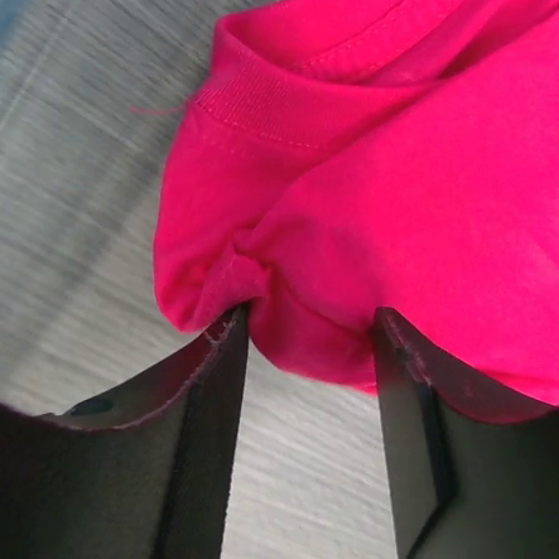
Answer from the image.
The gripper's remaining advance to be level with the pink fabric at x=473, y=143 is 36 millimeters.
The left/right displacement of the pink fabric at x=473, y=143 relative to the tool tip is 47 millimeters to the right.
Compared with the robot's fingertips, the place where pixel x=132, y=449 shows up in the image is lower.
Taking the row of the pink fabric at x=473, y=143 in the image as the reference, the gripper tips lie below it.
